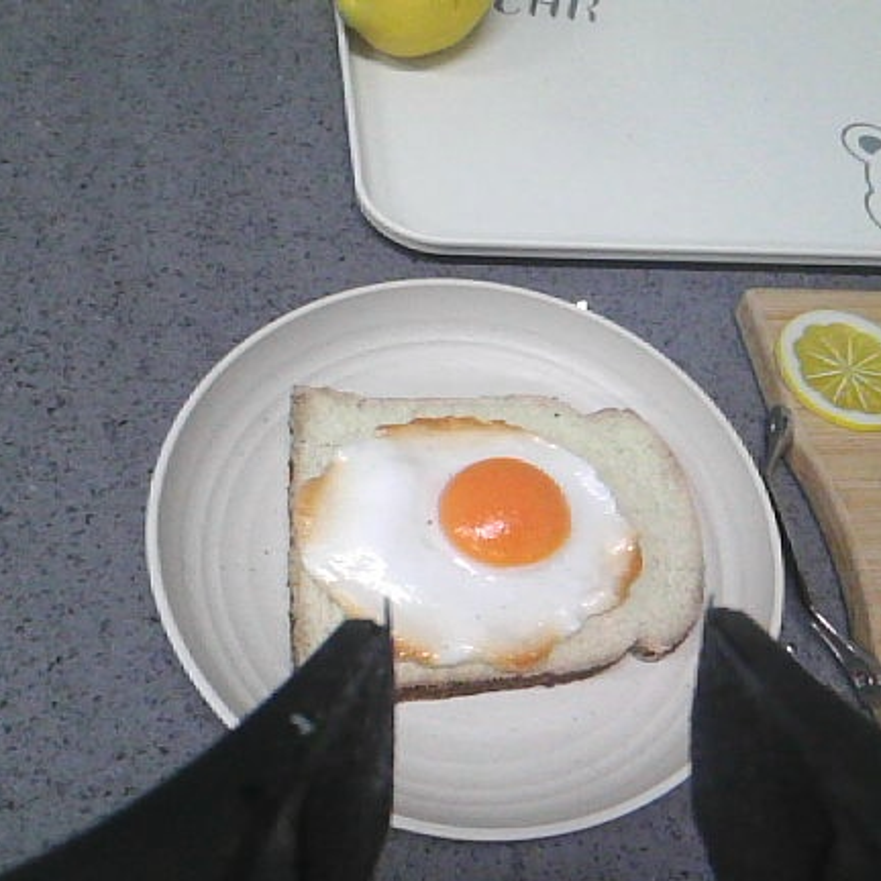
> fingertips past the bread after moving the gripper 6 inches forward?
no
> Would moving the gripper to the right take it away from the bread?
no
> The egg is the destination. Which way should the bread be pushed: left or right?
left
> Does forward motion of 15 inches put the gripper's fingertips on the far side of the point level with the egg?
yes
